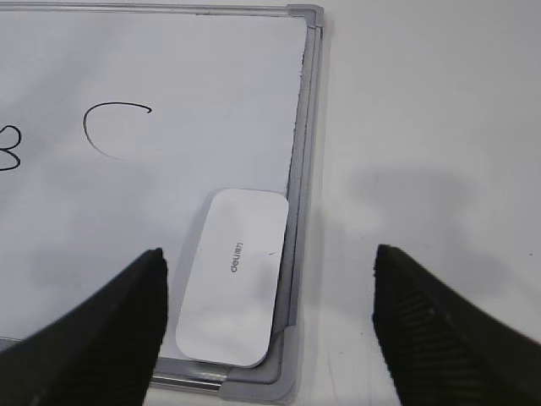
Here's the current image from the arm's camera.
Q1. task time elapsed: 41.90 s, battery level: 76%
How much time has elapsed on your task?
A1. 41.90 s have elapsed on my task.

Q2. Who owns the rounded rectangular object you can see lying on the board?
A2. I can't tell from the photo who owns it.

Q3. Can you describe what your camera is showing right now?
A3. A white, rounded rectangular object with small lettering lies near the corner of a gray-framed whiteboard that has a few thin black marks on it, with a pale surface beside it and two dark, blurry gripper fingers at the bottom.

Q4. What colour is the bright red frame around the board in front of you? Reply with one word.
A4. Gray

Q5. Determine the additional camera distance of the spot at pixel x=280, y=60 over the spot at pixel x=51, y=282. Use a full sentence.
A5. From the viewpoint, the spot at pixel x=280, y=60 is farther than the spot at pixel x=51, y=282 by approximately 144 mm.

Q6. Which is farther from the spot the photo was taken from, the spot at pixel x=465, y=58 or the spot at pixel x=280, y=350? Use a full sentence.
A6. Comparing the spot at pixel x=465, y=58 with the spot at pixel x=280, y=350, the object at greater depth is the spot at pixel x=465, y=58.

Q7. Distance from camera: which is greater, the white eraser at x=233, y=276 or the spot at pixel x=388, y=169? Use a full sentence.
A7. Of the white eraser at x=233, y=276 and the spot at pixel x=388, y=169, the camera is farther from the spot at pixel x=388, y=169.

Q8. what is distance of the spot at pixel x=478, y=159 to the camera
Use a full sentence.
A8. The spot at pixel x=478, y=159 is at a depth of 379 mm.

